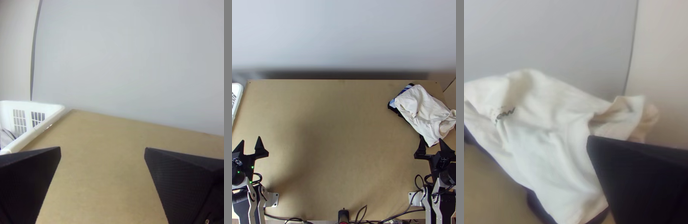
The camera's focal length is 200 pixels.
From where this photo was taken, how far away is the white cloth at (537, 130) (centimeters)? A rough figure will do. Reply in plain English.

The distance from the camera to the white cloth at (537, 130) is 24 centimetres.

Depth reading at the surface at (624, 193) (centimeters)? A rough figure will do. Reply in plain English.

The range from the camera to the surface at (624, 193) is 8 centimetres.

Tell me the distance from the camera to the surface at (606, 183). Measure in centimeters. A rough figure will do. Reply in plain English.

Looking through the camera, the surface at (606, 183) is about 9 centimetres away.

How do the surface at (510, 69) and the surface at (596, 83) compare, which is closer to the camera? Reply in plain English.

Between the surface at (510, 69) and the surface at (596, 83), the one that comes first in depth is the surface at (510, 69).

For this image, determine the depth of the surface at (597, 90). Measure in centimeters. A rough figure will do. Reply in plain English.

The camera is separated from the surface at (597, 90) by 85 centimetres.

